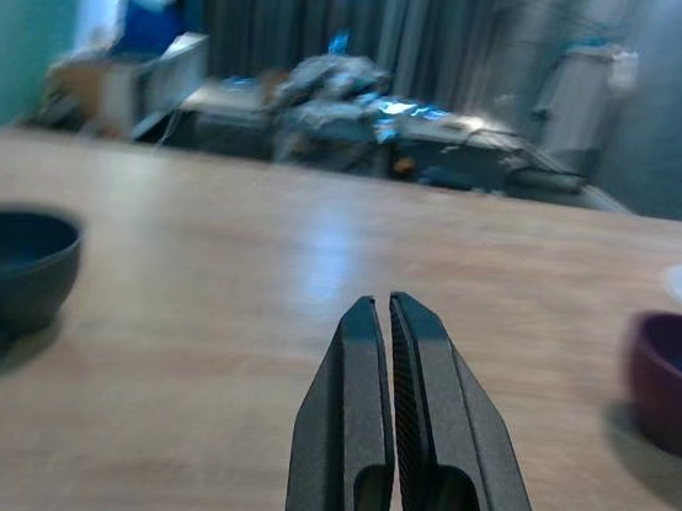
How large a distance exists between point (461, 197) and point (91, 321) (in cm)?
53.5

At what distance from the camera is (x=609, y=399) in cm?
36.4

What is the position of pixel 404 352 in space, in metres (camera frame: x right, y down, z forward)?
(0.011, 0.017, 0.086)

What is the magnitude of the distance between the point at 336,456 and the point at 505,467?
0.078 feet

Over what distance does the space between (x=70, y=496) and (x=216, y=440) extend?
7.3 cm

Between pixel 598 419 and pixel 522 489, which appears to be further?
pixel 598 419

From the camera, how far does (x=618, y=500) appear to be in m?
0.28

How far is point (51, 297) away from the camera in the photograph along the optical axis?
296mm

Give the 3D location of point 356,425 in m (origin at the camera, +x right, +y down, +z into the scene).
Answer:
(0.002, 0.024, 0.071)

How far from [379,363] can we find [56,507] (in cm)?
22.1

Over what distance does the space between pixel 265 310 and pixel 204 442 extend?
0.13 meters

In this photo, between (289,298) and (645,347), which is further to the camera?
(289,298)

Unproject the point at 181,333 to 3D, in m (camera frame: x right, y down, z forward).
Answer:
(-0.113, 0.055, 0.348)

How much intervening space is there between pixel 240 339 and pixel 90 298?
11.9 centimetres

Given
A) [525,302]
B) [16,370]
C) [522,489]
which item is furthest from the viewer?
[525,302]

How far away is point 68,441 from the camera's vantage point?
0.26 meters

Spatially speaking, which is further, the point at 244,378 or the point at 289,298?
the point at 289,298

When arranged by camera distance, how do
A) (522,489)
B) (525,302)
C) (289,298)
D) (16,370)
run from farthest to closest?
(525,302)
(289,298)
(16,370)
(522,489)

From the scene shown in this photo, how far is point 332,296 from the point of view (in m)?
0.43

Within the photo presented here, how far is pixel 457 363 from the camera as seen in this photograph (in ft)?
0.27

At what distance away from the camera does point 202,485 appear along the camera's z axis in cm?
24.7

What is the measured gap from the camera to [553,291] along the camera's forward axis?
1.646 feet

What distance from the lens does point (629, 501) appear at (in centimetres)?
28.6
